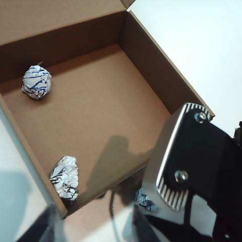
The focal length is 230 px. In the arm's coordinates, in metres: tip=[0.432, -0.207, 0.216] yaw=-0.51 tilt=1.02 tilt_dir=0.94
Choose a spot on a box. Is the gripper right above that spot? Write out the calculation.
Box: pixel (102, 110)
Where the gripper would land: (74, 233)
Gap right in the image ≈ 0.021 m
Gap up in the image ≈ 0.151 m
Image right, in the arm's axes = (cos(yaw), sin(yaw)) = (cos(-0.51), sin(-0.51)) = (0.873, -0.488)
Image up, in the arm's axes = (-sin(yaw), cos(yaw)) = (0.488, 0.873)
Move = gap right × image right + gap up × image up = 0.021 × (0.873, -0.488) + 0.151 × (0.488, 0.873) = (0.092, 0.122) m
Target = tip + move = (0.432, -0.207) + (0.092, 0.122) = (0.524, -0.085) m
Length of the move = √(0.092² + 0.122²) = 0.153 m
Lined up (within 0.02 m)? 0.153 ≥ 0.02, so no
